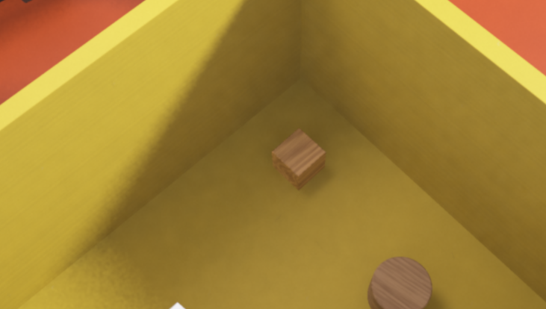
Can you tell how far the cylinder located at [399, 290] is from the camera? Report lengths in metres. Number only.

0.403

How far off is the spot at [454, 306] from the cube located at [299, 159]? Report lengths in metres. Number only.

0.136

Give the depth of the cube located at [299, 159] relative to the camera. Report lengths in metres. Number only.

0.446

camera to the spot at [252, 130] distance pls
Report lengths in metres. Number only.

0.485

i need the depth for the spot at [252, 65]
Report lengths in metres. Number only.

0.432

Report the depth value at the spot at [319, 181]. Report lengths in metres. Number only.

0.466

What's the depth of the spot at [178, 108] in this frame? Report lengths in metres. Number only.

0.403

